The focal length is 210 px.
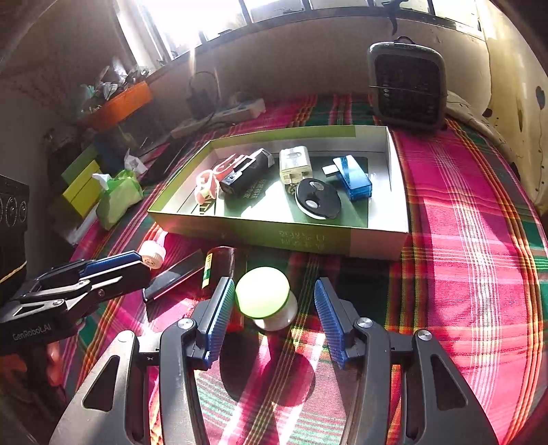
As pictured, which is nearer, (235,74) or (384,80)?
(384,80)

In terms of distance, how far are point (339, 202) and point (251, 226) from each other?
0.08m

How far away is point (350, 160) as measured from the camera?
189 mm

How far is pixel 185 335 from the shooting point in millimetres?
70

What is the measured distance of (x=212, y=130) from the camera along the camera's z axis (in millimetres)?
416

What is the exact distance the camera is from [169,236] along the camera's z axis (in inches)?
8.72

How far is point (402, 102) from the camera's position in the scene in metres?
0.21

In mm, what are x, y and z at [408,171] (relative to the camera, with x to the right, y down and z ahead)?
(144, -62, 184)

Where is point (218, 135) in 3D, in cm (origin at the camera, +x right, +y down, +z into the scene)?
(-10.8, -19.0, 38.2)

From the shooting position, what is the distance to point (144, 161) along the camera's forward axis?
18.31 inches

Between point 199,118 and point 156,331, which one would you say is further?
point 199,118

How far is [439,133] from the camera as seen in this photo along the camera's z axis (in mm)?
217

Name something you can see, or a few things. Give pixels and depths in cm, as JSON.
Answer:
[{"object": "white-green dome", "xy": [263, 297], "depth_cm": 11.4}, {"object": "blue card reader", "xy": [352, 177], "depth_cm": 17.5}, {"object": "open green-and-white box", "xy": [274, 236], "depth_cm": 15.5}, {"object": "grey fan heater", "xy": [407, 85], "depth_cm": 18.7}]

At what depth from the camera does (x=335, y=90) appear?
1.262 feet

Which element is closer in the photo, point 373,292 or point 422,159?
point 373,292

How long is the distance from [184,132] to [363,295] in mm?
523

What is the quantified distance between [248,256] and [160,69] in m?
0.66

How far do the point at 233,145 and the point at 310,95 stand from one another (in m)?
0.28
